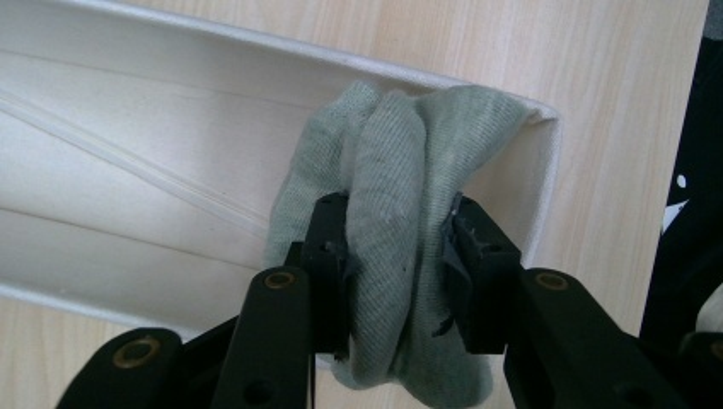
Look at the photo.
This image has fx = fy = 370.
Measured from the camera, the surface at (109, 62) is 21 cm away.
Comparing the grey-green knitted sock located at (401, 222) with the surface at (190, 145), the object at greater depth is the surface at (190, 145).
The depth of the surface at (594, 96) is 22 cm.
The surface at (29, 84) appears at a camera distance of 22 cm.
